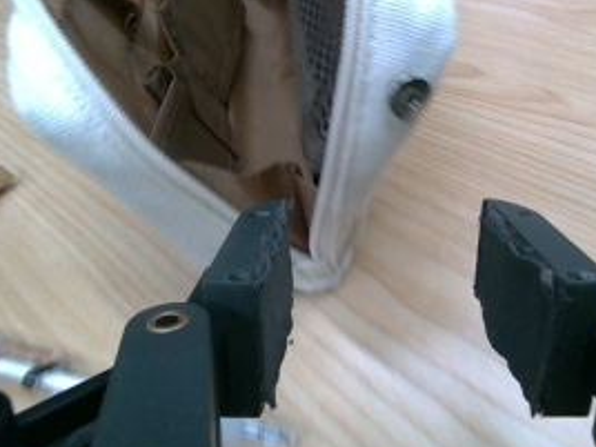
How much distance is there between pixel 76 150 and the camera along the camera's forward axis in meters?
0.124

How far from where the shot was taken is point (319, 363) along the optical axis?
15.7 cm

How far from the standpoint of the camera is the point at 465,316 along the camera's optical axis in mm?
151

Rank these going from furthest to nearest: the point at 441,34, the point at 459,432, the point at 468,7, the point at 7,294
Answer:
the point at 468,7
the point at 7,294
the point at 459,432
the point at 441,34

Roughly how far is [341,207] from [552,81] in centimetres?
13.3

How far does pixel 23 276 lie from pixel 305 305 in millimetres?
124

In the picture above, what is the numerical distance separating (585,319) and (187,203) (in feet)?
0.339

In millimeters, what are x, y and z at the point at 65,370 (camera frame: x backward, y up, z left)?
(-181, -52, 81)

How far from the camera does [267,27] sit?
0.259 meters

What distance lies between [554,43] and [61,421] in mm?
234

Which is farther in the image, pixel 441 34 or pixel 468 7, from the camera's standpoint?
pixel 468 7

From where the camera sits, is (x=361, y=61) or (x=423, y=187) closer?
(x=361, y=61)

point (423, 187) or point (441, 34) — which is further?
point (423, 187)

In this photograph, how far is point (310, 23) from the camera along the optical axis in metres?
0.179

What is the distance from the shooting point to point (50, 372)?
0.180m

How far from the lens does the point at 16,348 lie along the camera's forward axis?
0.631 feet

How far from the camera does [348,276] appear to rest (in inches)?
6.73

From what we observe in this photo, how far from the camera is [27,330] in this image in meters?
0.196

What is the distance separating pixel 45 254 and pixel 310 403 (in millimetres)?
135

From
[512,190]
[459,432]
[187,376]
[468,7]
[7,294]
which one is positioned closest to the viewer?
[187,376]

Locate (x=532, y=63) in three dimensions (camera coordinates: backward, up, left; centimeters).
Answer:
(-20.6, 7.2, -10.6)

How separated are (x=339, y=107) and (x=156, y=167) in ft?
0.160

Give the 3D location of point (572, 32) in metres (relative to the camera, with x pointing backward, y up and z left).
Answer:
(-0.210, 0.089, -0.128)
